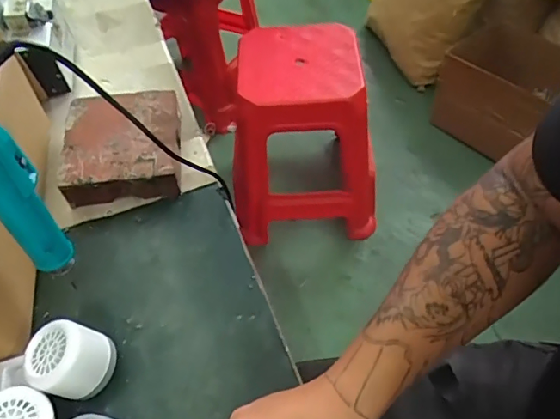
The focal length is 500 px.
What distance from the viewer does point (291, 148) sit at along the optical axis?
1.618 meters

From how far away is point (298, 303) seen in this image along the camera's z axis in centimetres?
133.8

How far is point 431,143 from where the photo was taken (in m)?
1.578

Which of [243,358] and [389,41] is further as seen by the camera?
[389,41]

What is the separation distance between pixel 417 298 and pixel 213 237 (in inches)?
10.14

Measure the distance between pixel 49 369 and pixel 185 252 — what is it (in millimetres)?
182

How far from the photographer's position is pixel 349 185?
4.398 feet

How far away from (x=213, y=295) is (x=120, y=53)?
44.9 cm

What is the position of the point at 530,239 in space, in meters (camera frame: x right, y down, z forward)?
(0.192, 0.023, 0.377)

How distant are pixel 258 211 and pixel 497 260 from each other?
102.3 cm

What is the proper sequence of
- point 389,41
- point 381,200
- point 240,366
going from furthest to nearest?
point 389,41, point 381,200, point 240,366

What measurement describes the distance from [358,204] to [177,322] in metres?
0.923

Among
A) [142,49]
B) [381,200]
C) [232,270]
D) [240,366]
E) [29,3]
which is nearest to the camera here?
[240,366]

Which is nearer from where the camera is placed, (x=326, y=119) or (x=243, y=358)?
(x=243, y=358)

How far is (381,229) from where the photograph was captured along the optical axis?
57.10 inches

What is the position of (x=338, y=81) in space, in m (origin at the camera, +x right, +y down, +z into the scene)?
(0.133, -0.289, 1.124)

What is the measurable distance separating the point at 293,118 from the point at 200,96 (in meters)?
0.732

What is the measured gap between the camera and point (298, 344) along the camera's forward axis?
1.295m

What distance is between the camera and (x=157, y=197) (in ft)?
1.935

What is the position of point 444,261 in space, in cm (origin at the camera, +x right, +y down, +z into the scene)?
(12.7, 4.0, 38.0)

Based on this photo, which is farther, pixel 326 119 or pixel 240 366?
pixel 326 119

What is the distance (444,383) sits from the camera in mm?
485

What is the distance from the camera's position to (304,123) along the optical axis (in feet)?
3.718
